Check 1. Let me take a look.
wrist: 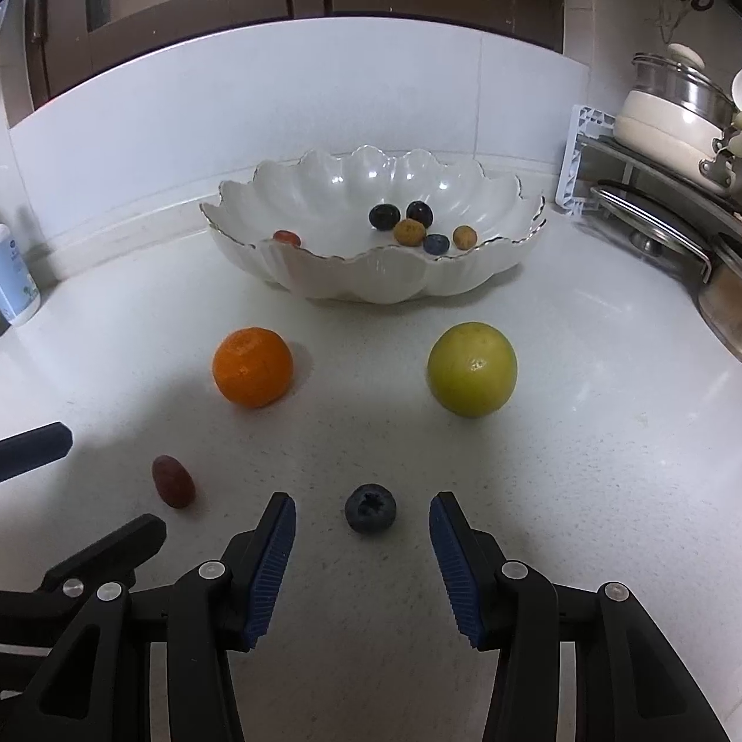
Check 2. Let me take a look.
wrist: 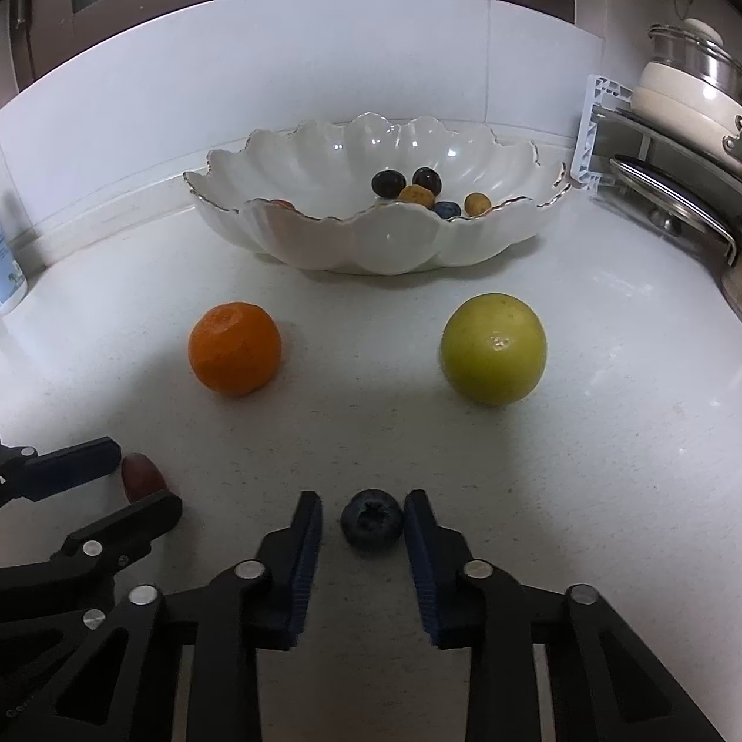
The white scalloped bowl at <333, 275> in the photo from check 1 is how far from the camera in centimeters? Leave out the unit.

19.9

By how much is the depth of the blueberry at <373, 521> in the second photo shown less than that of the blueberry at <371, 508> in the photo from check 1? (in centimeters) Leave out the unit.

2.9

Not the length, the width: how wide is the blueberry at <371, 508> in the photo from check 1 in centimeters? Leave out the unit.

2.2

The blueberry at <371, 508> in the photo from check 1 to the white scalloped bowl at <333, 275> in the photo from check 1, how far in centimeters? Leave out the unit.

13.0

